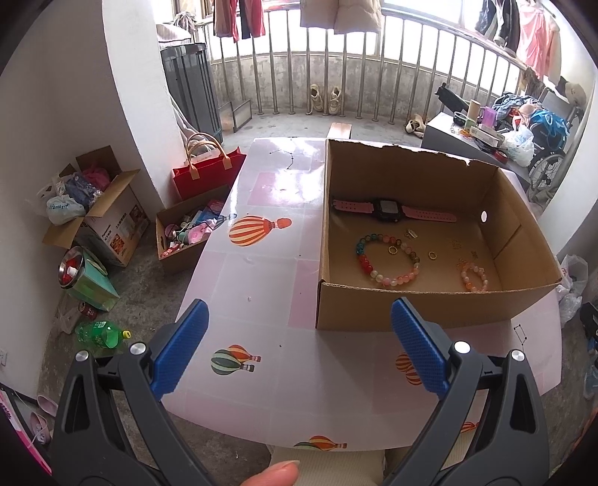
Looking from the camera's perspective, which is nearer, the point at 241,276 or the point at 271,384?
the point at 271,384

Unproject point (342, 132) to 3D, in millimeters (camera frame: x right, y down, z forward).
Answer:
(230, -584, 1153)

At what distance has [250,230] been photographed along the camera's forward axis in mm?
339

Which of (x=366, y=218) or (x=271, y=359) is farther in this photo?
(x=366, y=218)

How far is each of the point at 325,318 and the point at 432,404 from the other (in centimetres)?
16.6

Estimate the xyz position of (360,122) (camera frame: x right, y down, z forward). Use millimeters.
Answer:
(494, -963, 1683)

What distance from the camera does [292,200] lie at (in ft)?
1.234

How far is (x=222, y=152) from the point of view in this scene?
34.70 inches

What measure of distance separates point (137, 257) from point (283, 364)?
998 millimetres

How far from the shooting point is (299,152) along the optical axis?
1.525ft

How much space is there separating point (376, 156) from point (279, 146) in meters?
0.261

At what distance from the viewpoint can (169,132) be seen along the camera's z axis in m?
0.826

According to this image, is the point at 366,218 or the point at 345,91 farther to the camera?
the point at 345,91

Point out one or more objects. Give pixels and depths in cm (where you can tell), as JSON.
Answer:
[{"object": "cardboard box", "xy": [367, 308], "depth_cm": 17.7}, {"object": "pink watch", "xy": [392, 212], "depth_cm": 32.8}, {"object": "bench", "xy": [261, 284], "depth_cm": 28.1}, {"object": "big bead bracelet", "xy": [387, 260]}, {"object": "small bracelet", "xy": [474, 276]}]

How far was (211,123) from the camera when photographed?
1249mm

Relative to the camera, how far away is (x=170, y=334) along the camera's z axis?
0.075 metres

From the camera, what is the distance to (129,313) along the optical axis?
0.704 m

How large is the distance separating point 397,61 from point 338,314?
1.955m
